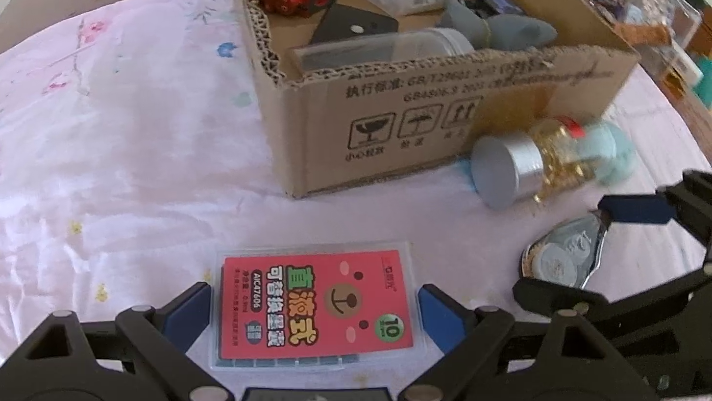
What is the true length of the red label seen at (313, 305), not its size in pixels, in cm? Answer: Measured end to end, the red label seen at (313, 305) is approximately 7.5 centimeters.
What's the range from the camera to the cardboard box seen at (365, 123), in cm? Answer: Looking through the camera, the cardboard box seen at (365, 123) is about 14.6 centimeters away.
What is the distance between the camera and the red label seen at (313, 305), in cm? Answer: The range from the camera to the red label seen at (313, 305) is 14.1 centimeters.
